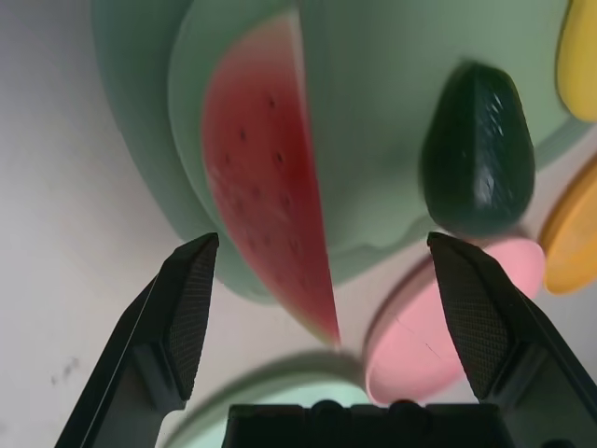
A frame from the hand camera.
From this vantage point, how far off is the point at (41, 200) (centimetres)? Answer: 15.3
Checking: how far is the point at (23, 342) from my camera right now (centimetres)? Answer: 17.9
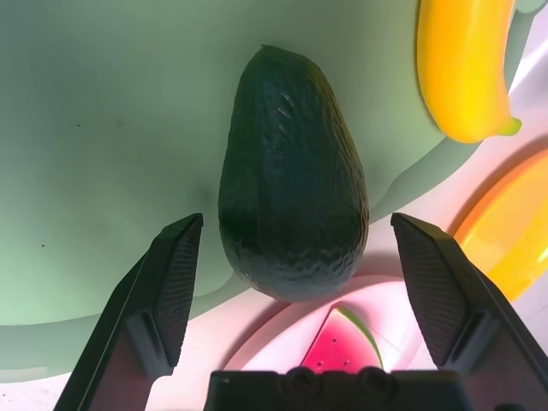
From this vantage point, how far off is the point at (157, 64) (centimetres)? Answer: 12.3
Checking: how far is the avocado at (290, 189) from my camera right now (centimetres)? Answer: 10.8
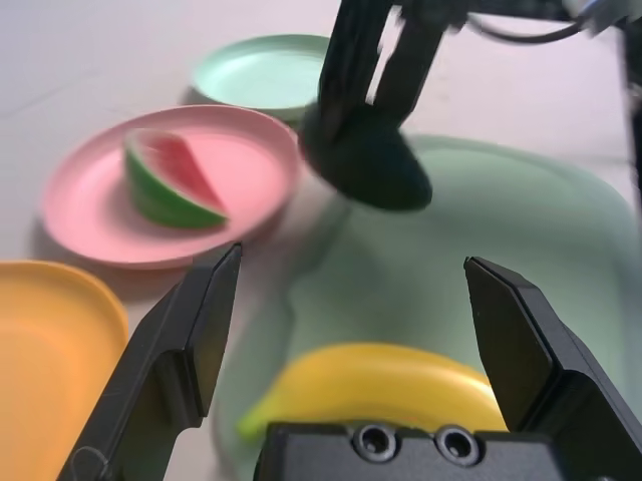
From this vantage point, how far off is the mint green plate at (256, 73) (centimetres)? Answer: 46.6
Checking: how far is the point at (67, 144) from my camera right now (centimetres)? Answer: 38.0
